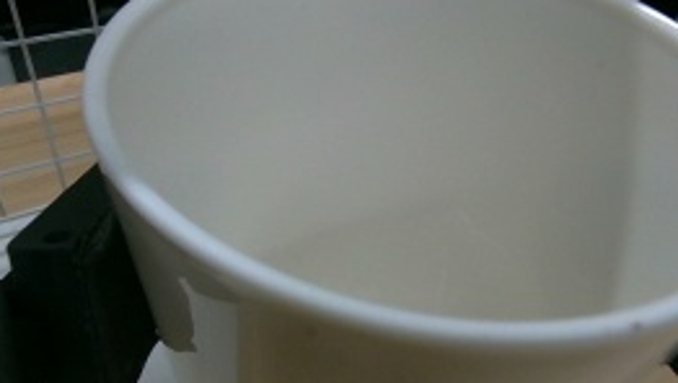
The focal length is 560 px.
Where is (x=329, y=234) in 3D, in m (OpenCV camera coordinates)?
(-0.002, 0.010, 0.127)

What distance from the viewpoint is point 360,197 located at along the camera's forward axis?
0.128 metres

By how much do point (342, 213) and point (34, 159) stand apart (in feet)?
0.726

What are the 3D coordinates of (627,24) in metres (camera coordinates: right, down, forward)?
(0.047, -0.027, 0.089)

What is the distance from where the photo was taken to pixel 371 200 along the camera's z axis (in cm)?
12.8

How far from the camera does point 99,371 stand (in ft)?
0.242

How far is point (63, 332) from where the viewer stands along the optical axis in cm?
7.2

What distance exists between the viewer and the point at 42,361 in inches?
2.85

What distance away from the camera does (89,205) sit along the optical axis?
77 millimetres

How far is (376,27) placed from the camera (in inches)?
4.13

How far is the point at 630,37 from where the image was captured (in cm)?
8.9

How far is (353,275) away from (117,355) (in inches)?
2.40

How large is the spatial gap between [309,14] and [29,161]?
0.237 meters

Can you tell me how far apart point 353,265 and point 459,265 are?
2.3cm

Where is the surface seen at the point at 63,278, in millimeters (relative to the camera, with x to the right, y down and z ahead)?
(-34, 11, 69)

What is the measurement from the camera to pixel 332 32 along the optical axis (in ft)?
0.340
